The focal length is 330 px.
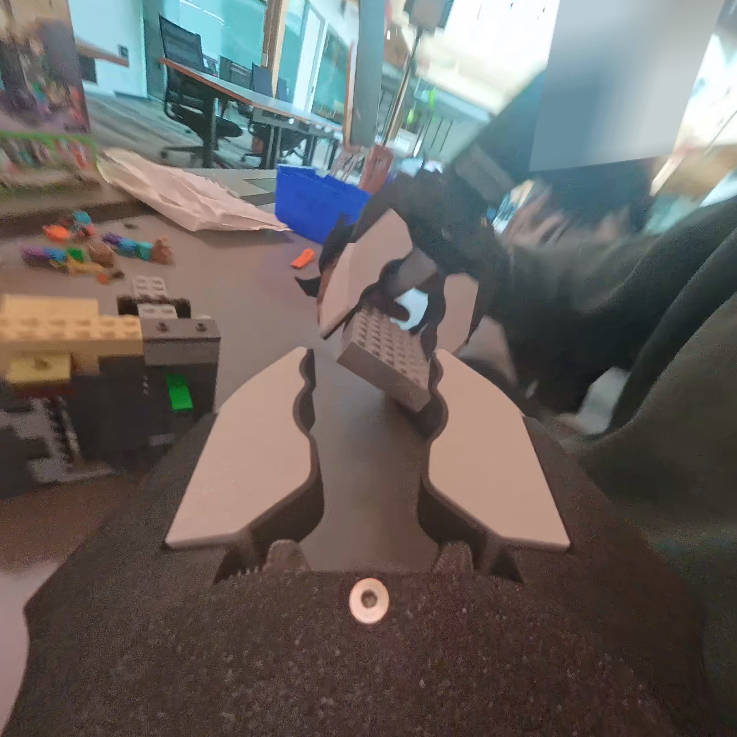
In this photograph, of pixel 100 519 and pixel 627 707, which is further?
pixel 100 519

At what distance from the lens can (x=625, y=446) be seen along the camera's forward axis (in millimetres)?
236

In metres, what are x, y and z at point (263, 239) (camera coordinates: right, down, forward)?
(-0.174, -0.213, 0.553)

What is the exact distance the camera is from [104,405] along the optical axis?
0.529ft

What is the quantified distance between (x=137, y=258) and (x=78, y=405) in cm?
29.1

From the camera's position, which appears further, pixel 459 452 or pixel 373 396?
pixel 373 396

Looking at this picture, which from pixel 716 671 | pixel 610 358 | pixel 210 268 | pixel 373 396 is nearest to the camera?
pixel 716 671

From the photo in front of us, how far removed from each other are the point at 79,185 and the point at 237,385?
1.446ft

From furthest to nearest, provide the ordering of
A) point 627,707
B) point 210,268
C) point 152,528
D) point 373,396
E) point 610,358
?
1. point 210,268
2. point 610,358
3. point 373,396
4. point 152,528
5. point 627,707

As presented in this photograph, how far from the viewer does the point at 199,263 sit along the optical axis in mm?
417

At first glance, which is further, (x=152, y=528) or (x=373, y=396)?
(x=373, y=396)

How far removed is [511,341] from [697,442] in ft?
0.796

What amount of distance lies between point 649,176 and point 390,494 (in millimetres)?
995

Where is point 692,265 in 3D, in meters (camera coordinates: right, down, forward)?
(0.277, -0.087, 0.276)

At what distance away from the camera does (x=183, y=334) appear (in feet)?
0.521

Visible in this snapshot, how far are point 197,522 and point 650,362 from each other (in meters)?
0.345

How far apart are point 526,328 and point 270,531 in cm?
37.7

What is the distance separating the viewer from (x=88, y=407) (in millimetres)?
159

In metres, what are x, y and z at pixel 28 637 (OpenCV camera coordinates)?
(-0.134, 0.107, 0.130)

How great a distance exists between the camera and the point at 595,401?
40.8 cm

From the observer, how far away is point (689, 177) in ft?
12.034

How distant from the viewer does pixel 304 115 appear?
3553 mm

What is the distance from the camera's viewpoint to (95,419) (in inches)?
6.47
